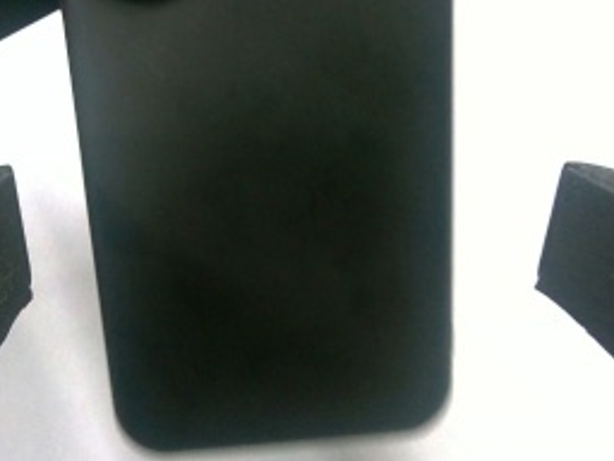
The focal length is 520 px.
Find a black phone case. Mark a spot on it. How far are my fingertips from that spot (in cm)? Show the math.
Where the fingertips would meet: at (287, 222), depth ≈ 11.2 cm
Black phone case: at (260, 51), depth ≈ 9.7 cm
Forward = object depth - fingertip depth = 9.7 - 11.2 = -1.5 cm
Right of the fingertips ≈ -0.6 cm
Down from the fingertips ≈ -3.3 cm
Total distance = √(forward² + right² + down²) = √((-1.5)² + (-0.6)² + (-3.3)²) = 3.7 cm
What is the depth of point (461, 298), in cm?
19.2
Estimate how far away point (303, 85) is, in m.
0.10
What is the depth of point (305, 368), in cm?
8.7
